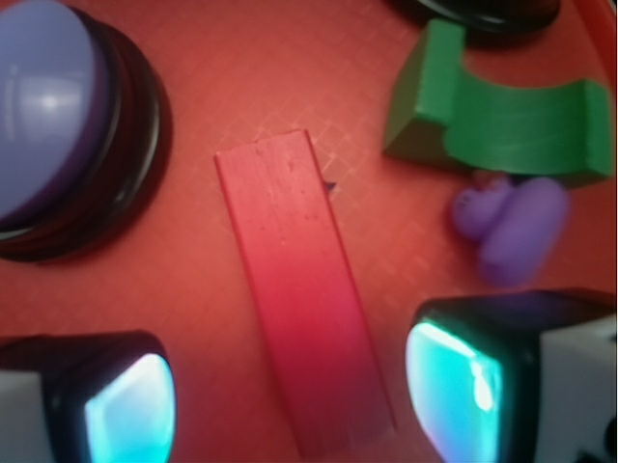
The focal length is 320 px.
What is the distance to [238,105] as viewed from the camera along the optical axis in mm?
111

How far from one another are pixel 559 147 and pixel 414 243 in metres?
0.052

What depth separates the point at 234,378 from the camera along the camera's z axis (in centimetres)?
10.2

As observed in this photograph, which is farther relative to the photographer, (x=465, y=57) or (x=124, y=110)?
(x=465, y=57)

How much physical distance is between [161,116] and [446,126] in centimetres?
8.5

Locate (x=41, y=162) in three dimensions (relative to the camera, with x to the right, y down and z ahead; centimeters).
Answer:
(-6.4, -1.9, 7.6)

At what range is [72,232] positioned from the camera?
0.093 m

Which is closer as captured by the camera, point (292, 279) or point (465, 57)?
point (292, 279)

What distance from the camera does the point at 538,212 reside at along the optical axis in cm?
8.1

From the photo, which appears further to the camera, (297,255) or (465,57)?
(465,57)

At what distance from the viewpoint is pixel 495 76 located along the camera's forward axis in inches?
4.51

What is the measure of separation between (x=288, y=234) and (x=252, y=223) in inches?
0.42

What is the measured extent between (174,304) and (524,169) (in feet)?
0.389

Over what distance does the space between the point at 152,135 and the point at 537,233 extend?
4.51 inches

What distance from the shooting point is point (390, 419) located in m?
0.087

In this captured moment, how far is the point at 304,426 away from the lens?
0.087 meters

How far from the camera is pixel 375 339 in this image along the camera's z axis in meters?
0.104

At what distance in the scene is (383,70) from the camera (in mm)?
114

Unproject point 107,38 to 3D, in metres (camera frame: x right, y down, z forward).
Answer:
(-0.056, -0.059, 0.089)

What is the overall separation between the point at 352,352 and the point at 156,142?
8.6cm

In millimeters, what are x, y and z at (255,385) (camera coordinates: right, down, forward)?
(-12, 49, 102)
